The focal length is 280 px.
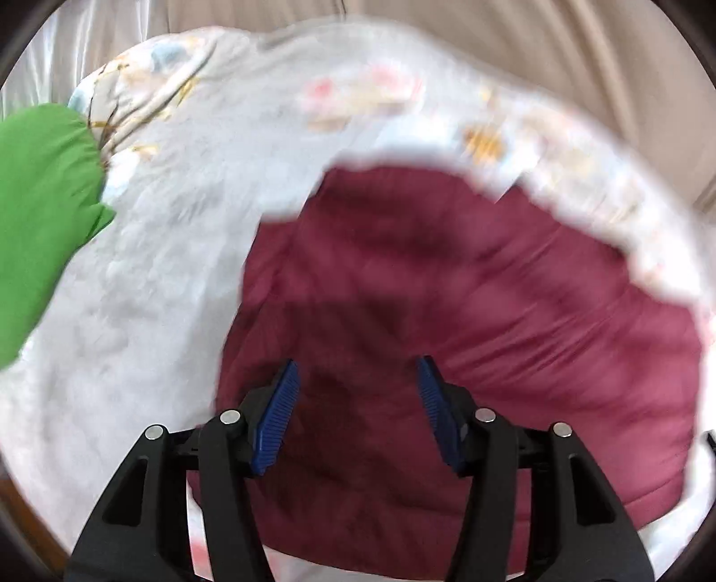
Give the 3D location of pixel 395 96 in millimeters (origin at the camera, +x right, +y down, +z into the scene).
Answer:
(56, -277, 316)

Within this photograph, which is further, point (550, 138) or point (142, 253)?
point (550, 138)

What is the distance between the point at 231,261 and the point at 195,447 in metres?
0.160

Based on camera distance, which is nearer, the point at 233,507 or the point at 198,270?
the point at 233,507

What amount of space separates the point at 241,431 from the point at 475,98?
1.656 ft

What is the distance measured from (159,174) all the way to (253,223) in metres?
0.182

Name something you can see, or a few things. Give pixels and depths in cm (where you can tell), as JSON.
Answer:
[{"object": "green cloth", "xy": [40, 215]}, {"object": "white floral bedspread", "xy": [156, 268], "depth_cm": 19.4}, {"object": "large maroon garment", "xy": [492, 313]}]

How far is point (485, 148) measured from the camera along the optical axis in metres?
0.280

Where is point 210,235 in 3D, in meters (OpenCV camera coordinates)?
(-0.124, -0.049, 0.210)

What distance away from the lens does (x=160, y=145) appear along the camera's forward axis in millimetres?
275

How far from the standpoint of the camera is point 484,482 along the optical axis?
4.4 centimetres

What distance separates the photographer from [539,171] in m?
0.268

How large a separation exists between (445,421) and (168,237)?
26.0 centimetres

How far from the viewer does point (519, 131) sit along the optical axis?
28.4 centimetres

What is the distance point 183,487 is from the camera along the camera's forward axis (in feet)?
0.172

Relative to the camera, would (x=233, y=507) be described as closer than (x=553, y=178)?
Yes

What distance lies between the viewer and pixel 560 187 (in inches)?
10.23

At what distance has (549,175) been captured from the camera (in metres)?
0.266
